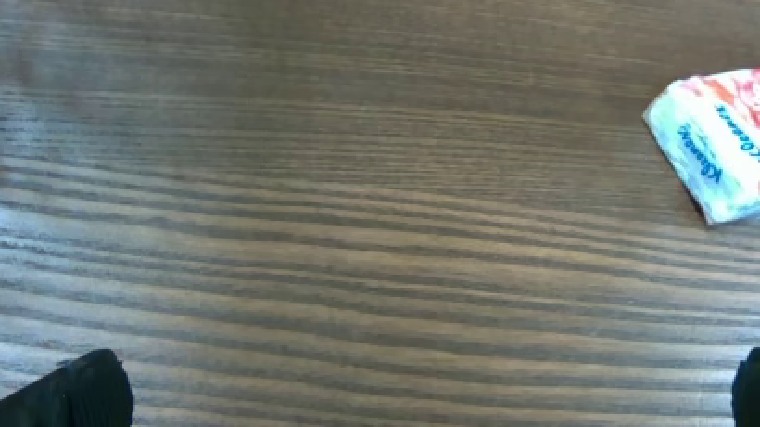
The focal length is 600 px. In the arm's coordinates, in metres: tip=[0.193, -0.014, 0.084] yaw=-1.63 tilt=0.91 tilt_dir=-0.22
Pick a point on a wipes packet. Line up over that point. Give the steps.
Wipes packet: pixel (757, 173)
Going straight down, the gripper lands at: (370, 412)
Gap right in the image ≈ 0.134 m
Gap up in the image ≈ 0.082 m
Image right, in the arm's axes = (cos(yaw), sin(yaw)) = (cos(-1.63), sin(-1.63)) = (-0.059, -0.998)
Image up, in the arm's axes = (-sin(yaw), cos(yaw)) = (0.998, -0.059)
Move = gap right × image right + gap up × image up = 0.134 × (-0.059, -0.998) + 0.082 × (0.998, -0.059) = (0.074, -0.139) m
Goal = tip + move = (0.193, -0.014) + (0.074, -0.139) = (0.267, -0.153) m
Length of the move = √(0.074² + (-0.139)²) = 0.157 m
Lined up before moving (within 0.02 m)? 0.157 ≥ 0.02, so no
